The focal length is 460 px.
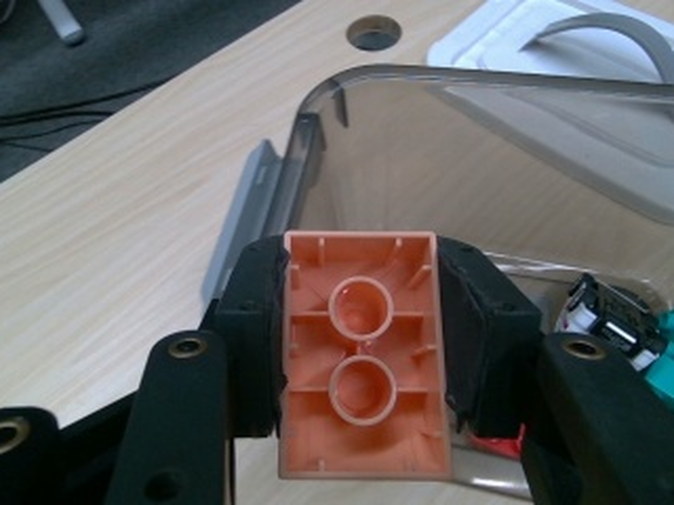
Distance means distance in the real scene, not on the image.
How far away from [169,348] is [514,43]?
1.331 feet

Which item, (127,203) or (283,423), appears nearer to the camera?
(283,423)

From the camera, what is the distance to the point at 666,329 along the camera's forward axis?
248 mm

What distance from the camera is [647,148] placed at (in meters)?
0.22

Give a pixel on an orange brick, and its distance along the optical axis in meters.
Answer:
(363, 352), 0.091 meters

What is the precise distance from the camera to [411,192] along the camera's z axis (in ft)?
0.91

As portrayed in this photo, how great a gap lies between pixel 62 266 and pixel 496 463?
30.8 cm

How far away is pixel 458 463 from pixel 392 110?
0.616 ft

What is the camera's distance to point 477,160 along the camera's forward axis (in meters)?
0.25

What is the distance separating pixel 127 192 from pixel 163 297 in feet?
0.32

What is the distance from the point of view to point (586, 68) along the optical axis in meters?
0.37

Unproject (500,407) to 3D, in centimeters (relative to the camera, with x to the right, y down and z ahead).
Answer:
(2.7, 2.6, 7.8)

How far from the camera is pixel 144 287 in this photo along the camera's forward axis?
0.31 meters

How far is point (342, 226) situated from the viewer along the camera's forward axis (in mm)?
275

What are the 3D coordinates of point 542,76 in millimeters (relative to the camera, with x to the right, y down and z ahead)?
(89, -76, 201)

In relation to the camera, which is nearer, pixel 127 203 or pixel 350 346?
pixel 350 346

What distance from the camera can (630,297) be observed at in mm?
275

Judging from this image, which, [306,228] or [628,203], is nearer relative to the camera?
[306,228]
